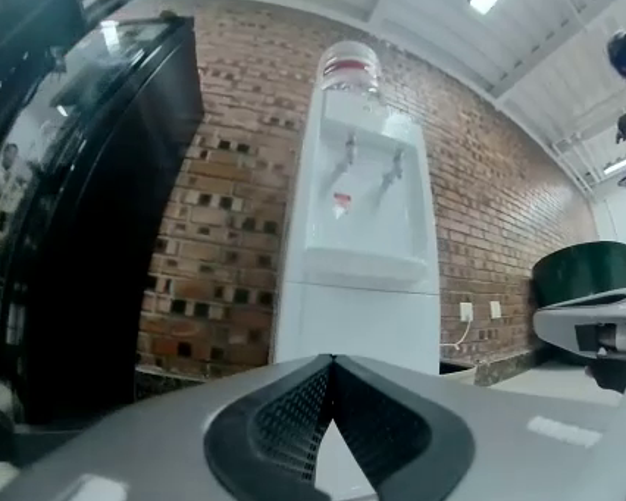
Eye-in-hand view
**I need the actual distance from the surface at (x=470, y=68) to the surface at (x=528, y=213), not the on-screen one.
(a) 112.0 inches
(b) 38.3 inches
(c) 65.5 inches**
(c)

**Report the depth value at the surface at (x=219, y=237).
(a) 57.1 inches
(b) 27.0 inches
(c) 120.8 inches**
(b)

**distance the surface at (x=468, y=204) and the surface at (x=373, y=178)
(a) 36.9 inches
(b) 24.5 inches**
(a)

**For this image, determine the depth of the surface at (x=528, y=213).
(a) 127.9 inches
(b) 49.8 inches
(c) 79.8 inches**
(b)

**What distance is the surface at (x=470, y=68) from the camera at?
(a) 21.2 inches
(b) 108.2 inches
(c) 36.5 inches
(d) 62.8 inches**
(d)

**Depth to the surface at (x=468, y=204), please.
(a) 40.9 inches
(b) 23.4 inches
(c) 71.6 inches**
(a)

